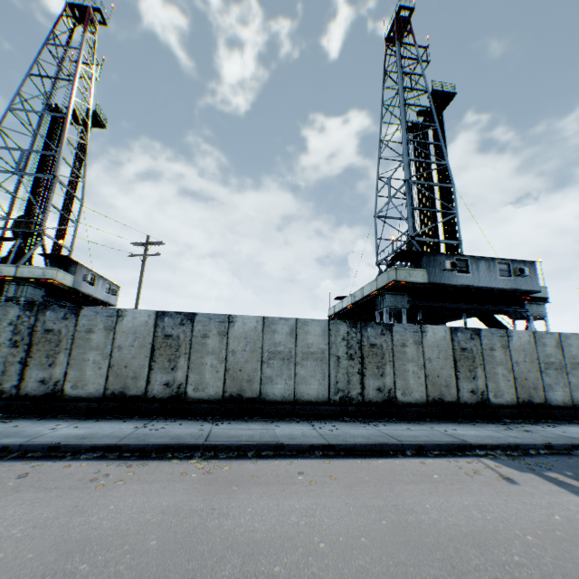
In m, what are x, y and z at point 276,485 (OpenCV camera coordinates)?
(-0.22, 3.34, 4.94)

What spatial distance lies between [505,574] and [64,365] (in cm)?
1127

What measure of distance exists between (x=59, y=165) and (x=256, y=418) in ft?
86.3

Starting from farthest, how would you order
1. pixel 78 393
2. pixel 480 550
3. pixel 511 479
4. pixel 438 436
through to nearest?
pixel 78 393, pixel 438 436, pixel 511 479, pixel 480 550

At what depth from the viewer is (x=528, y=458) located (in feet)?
22.9

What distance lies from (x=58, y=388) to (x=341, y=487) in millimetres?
9074

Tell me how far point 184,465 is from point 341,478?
3.06 meters

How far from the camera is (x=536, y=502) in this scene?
463cm

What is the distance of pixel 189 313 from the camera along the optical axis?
10133 millimetres

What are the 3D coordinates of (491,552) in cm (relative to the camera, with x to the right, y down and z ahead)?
(232, 302, 333)

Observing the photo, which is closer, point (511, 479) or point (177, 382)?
point (511, 479)

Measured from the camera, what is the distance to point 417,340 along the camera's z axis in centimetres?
1108

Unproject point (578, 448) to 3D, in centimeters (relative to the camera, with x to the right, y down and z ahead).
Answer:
(777, 427, 779)

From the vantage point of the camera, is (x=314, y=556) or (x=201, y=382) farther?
(x=201, y=382)

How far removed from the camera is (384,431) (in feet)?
27.3

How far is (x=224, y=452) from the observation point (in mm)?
6520

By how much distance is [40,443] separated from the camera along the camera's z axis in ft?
20.2

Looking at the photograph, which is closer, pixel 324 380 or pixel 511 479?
pixel 511 479

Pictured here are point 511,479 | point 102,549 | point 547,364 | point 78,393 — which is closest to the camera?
point 102,549

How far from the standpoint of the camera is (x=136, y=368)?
31.1 ft

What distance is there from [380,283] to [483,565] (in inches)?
584

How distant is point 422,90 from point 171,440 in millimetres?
31674

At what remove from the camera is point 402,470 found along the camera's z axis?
5.83m
